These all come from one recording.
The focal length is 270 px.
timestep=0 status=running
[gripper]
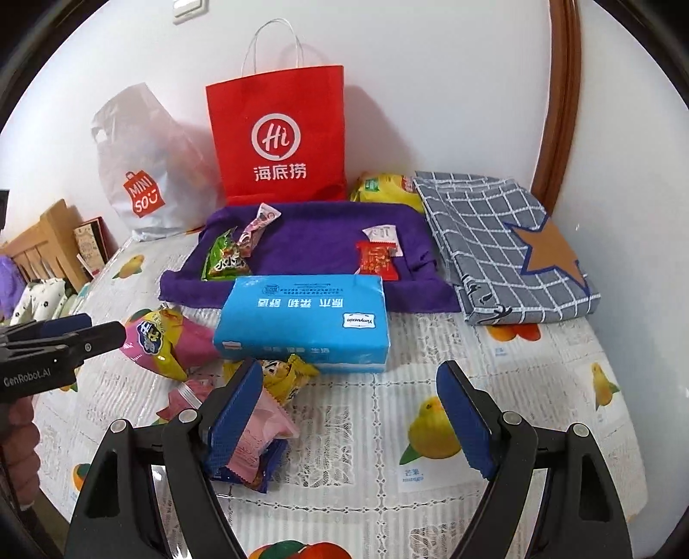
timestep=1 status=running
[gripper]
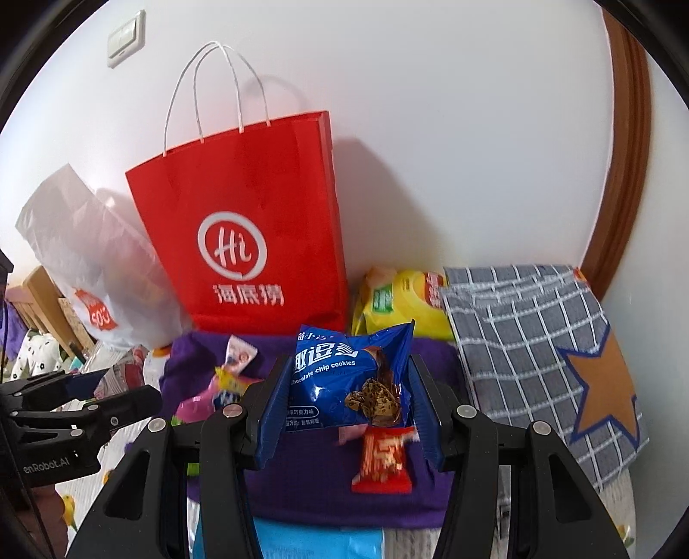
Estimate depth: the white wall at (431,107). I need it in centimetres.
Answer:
about 25.6 cm
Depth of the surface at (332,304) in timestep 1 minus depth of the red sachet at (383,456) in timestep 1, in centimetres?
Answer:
about 9.1 cm
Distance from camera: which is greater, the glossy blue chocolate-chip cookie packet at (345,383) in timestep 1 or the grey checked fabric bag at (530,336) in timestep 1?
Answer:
the grey checked fabric bag
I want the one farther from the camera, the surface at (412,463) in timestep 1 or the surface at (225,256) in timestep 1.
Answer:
the surface at (225,256) in timestep 1
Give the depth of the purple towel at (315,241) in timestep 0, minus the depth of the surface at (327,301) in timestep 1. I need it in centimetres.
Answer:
10.5 cm
